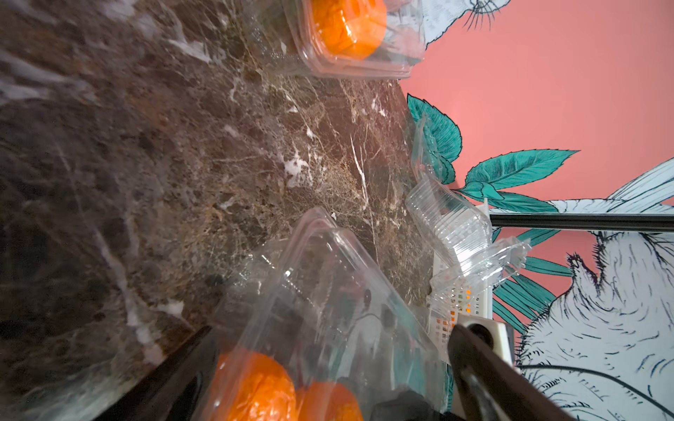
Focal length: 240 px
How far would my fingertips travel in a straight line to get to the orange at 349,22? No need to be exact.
about 0.17 metres
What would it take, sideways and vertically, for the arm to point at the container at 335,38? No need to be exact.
right by 0.00 metres / up by 0.11 metres
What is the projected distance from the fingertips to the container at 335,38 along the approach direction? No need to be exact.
about 0.12 metres
